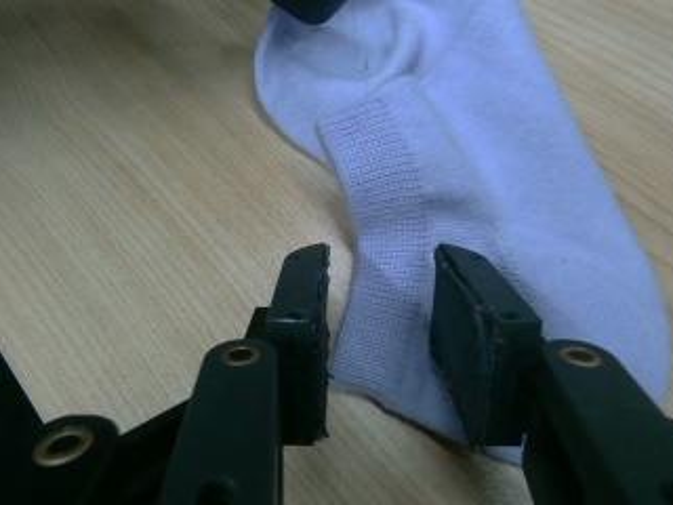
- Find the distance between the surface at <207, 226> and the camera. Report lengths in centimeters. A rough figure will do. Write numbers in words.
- Thirteen centimetres
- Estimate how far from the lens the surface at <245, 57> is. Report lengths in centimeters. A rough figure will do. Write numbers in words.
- Fifteen centimetres
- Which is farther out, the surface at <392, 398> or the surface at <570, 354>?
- The surface at <392, 398>
